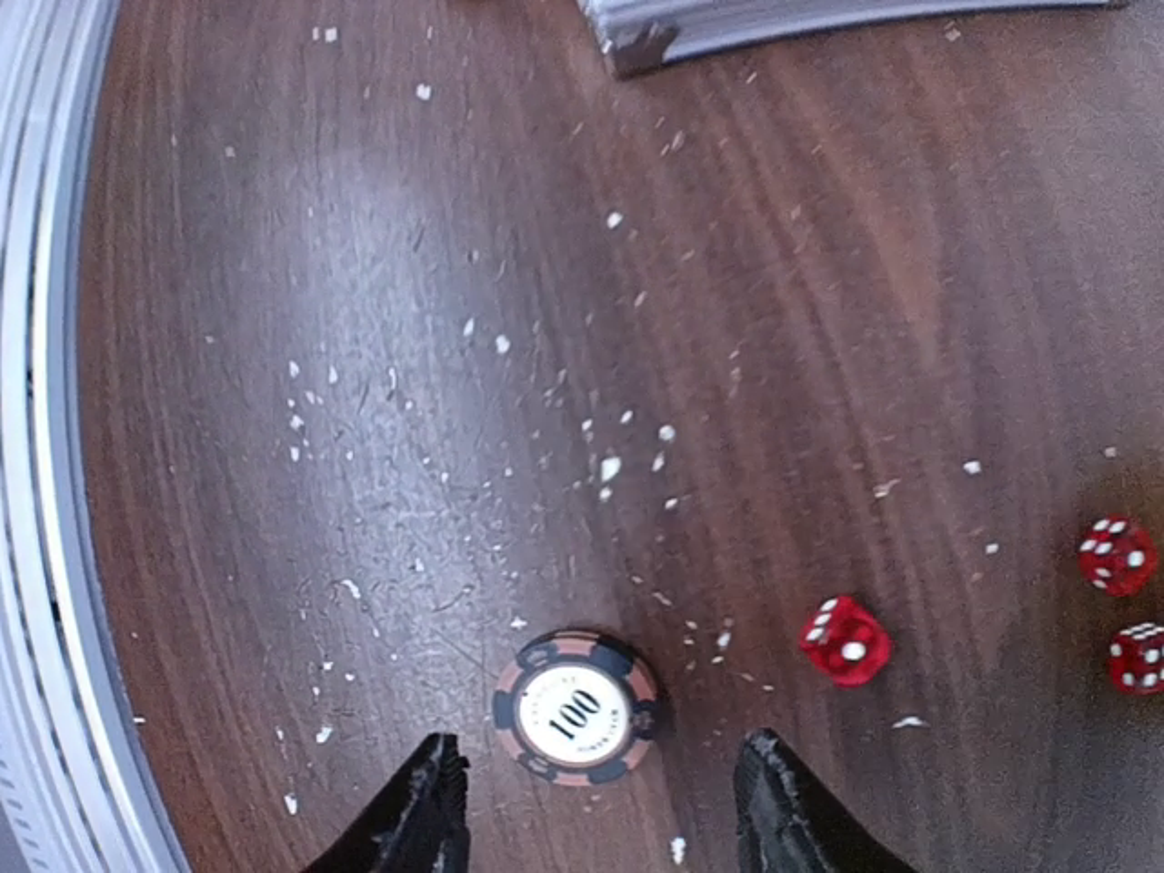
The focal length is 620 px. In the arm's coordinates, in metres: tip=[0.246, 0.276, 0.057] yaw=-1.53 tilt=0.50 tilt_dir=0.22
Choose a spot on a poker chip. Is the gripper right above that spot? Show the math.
Poker chip: at (575, 699)
Spot straight below the gripper: (618, 680)
Gap right in the image: about -0.010 m
Gap up in the image: about -0.005 m
Image right, in the arm's axes = (cos(yaw), sin(yaw)) = (cos(-1.53), sin(-1.53)) = (0.041, -0.999)
Image up, in the arm's axes = (-sin(yaw), cos(yaw)) = (0.999, 0.041)
Move = gap right * image right + gap up * image up = -0.010 * (0.041, -0.999) + (-0.005) * (0.999, 0.041) = (-0.005, 0.010) m
Goal = tip + move = (0.246, 0.276) + (-0.005, 0.010) = (0.241, 0.286) m
Distance to move = sqrt((-0.005)^2 + 0.010^2) = 0.011 m
Lined up (within 0.02 m)? 0.011 < 0.02, so yes
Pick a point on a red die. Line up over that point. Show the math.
Red die: at (846, 644)
Spot straight below the gripper: (618, 680)
Gap right in the image: about 0.051 m
Gap up in the image: about 0.010 m
Image right, in the arm's axes = (cos(yaw), sin(yaw)) = (cos(-1.53), sin(-1.53)) = (0.041, -0.999)
Image up, in the arm's axes = (-sin(yaw), cos(yaw)) = (0.999, 0.041)
Move = gap right * image right + gap up * image up = 0.051 * (0.041, -0.999) + 0.010 * (0.999, 0.041) = (0.012, -0.051) m
Goal = tip + move = (0.246, 0.276) + (0.012, -0.051) = (0.258, 0.225) m
Distance to move = sqrt(0.012^2 + (-0.051)^2) = 0.052 m
Lined up before moving (within 0.02 m)? 0.052 >= 0.02, so no
